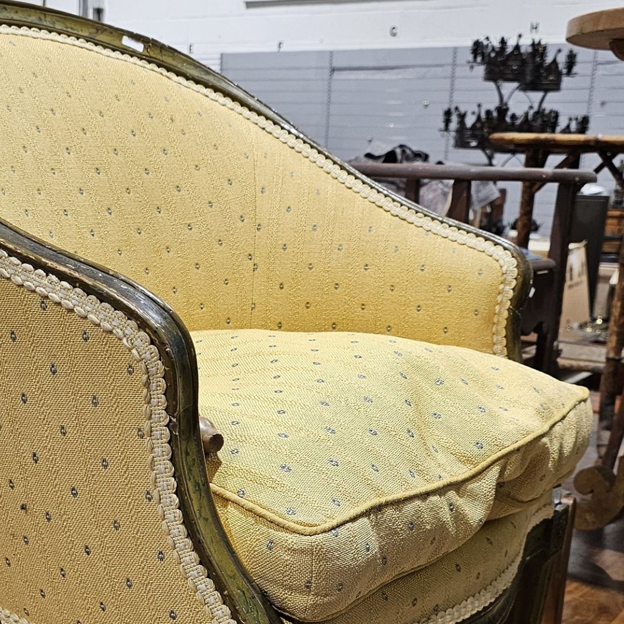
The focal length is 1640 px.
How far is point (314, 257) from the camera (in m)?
1.898
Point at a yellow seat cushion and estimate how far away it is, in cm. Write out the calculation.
Position in the image: (373, 453)
Edges: (210, 473), (590, 425)
Apparent size = √((590 − 210)² + (473 − 425)²) = 383 px
True size ≈ 34.3 cm
Depth = focal length × true size / apparent size = 1640 × 34.3 / 383 = 146.9 cm
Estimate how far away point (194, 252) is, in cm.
189.8
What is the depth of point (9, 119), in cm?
172.5
